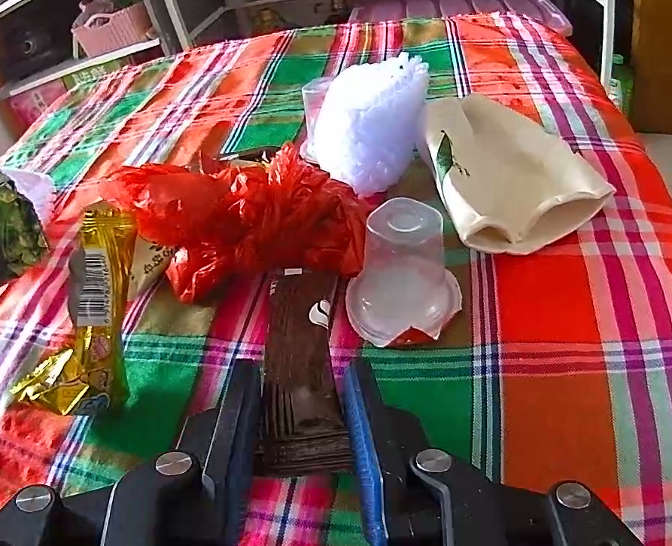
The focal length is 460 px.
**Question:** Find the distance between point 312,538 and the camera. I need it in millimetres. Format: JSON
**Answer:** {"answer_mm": 128}

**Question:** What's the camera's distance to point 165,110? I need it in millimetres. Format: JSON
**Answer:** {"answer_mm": 367}

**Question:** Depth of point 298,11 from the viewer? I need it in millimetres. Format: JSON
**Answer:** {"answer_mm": 1187}

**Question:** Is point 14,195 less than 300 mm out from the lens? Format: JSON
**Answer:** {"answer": true}

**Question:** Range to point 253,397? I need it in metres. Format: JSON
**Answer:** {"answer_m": 0.100}

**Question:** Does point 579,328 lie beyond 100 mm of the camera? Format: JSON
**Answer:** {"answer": true}

